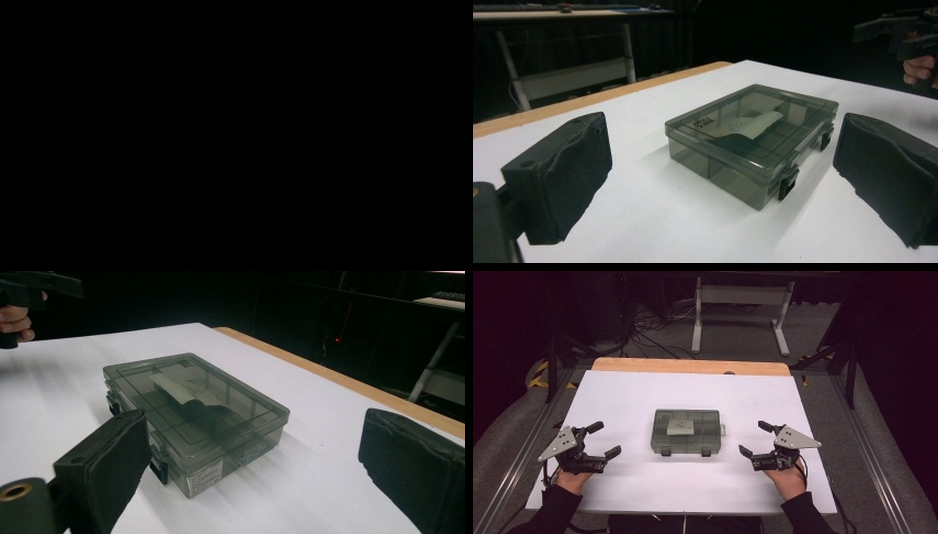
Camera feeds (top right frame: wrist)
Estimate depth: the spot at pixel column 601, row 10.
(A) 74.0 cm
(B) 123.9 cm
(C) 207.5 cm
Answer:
(B) 123.9 cm
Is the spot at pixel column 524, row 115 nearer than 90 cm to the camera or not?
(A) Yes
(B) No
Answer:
(A) Yes
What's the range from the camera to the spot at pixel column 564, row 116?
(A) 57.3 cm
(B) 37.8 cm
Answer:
(B) 37.8 cm
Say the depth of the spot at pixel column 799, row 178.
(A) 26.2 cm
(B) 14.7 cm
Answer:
(A) 26.2 cm
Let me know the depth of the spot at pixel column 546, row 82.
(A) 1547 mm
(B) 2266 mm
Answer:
(A) 1547 mm
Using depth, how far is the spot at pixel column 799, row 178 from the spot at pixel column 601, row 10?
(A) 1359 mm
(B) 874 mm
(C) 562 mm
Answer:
(A) 1359 mm
